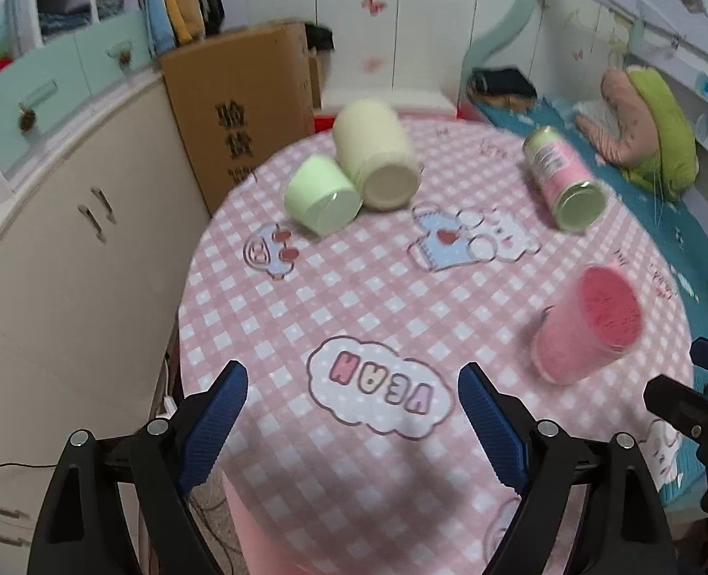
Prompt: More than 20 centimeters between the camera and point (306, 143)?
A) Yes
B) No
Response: A

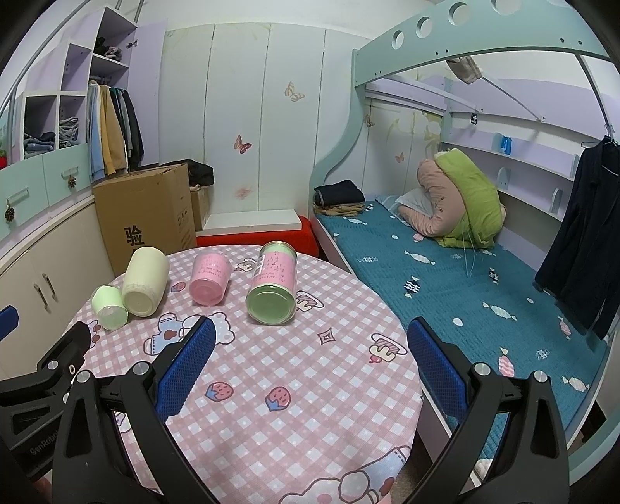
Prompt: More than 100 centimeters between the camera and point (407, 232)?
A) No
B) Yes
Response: B

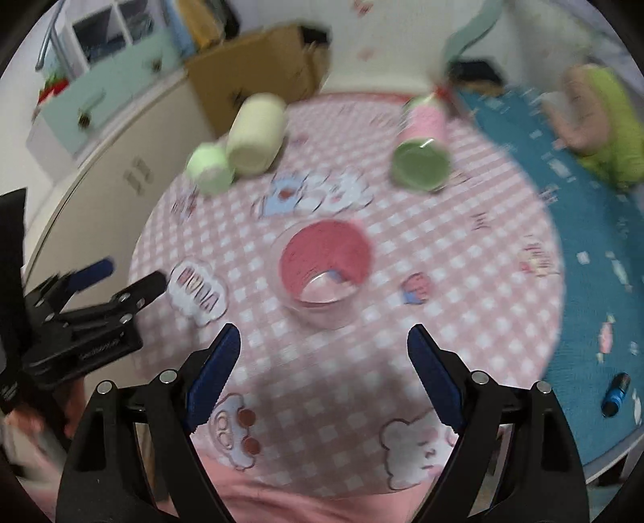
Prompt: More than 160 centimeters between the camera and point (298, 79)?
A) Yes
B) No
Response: B

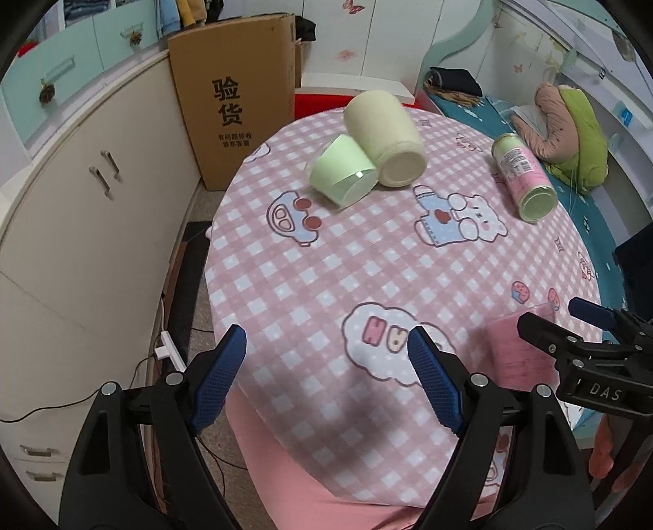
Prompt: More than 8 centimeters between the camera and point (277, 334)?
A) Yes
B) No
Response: A

